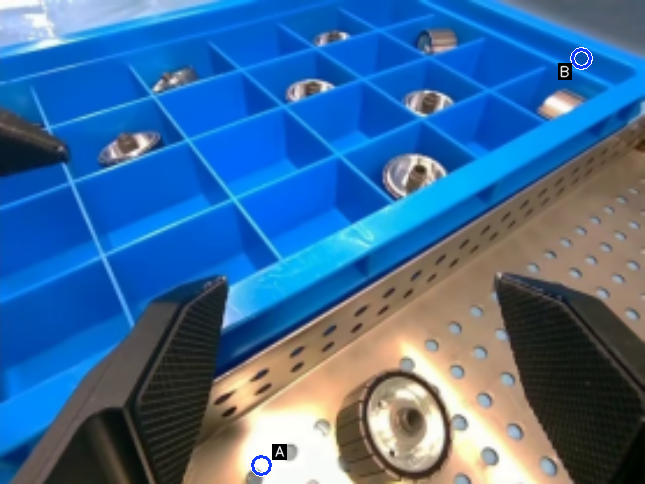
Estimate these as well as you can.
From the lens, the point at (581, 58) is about 24 cm away.
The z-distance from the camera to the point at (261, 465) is 15 cm.
